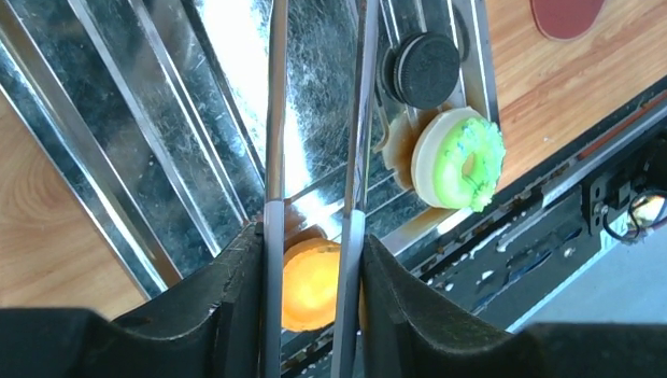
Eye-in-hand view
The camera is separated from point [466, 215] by 36 cm.
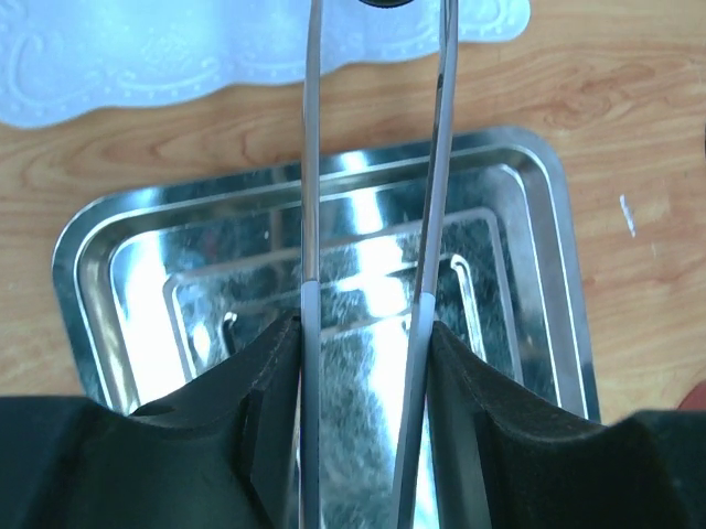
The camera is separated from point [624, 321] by 29 cm.
